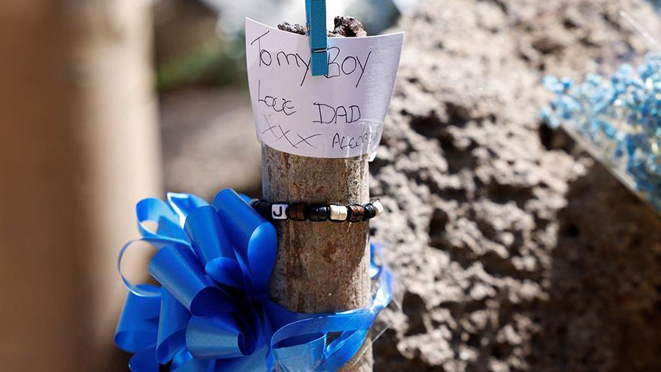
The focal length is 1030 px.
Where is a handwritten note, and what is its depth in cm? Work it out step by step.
Location: (320, 97)
Endpoints: (248, 82), (389, 100)
Size in the image = √((389 − 248)² + (100 − 82)²) = 142 px
Actual size ≈ 6.2 cm
Depth = focal length × actual size / size in the image = 1030 × 6.2 / 142 = 45.0 cm
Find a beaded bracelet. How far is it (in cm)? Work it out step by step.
Location: (318, 211)
Endpoints: (250, 204), (383, 211)
Size in the image = √((383 − 250)² + (211 − 204)²) = 133 px
Actual size ≈ 5.9 cm
Depth = focal length × actual size / size in the image = 1030 × 5.9 / 133 = 45.7 cm
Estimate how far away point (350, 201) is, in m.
0.467
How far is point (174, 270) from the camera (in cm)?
46.6
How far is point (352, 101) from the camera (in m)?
0.451
